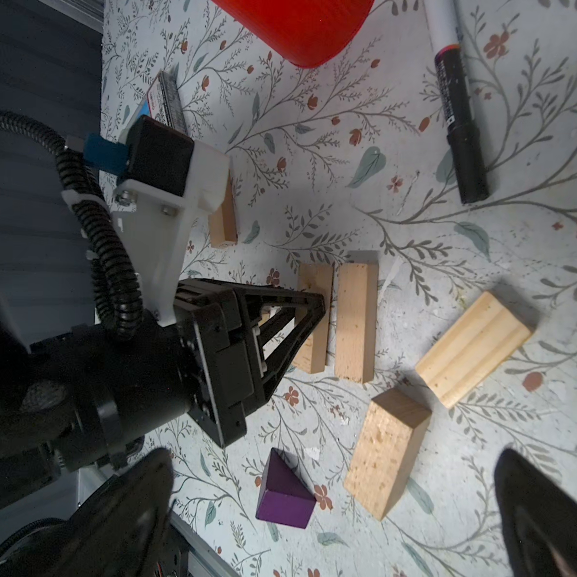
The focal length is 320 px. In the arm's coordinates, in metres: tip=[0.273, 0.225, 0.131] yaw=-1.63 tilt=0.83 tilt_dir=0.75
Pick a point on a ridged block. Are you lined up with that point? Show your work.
Ridged block: pixel (471, 347)
Going straight down, the gripper lands at: (451, 390)
Error right in the picture ~ 0.012 m
Error up in the picture ~ 0.023 m
Picture right, in the arm's axes = (cos(yaw), sin(yaw)) = (cos(-1.63), sin(-1.63)) = (-0.059, -0.998)
Picture up, in the arm's axes = (-sin(yaw), cos(yaw)) = (0.998, -0.059)
Move = error right * picture right + error up * picture up = 0.012 * (-0.059, -0.998) + 0.023 * (0.998, -0.059) = (0.022, -0.013) m
New position = tip + move = (0.273, 0.225) + (0.022, -0.013) = (0.295, 0.212) m
Distance to move = sqrt(0.022**2 + (-0.013)**2) = 0.026 m
Lined up (within 0.02 m)? 0.026 >= 0.02, so no
